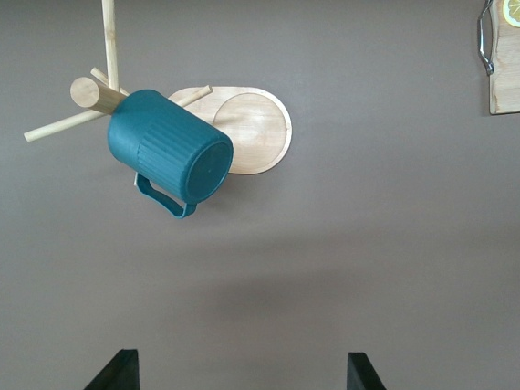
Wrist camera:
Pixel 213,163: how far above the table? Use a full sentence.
Relative to the table, the height of pixel 213,163 is 0.227 meters.
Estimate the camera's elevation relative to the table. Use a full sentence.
The camera is 0.585 meters above the table.
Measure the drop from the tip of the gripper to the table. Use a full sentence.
The tool tip's height over the table is 0.434 meters.
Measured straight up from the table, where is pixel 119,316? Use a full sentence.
Pixel 119,316 is 0.000 meters above the table.
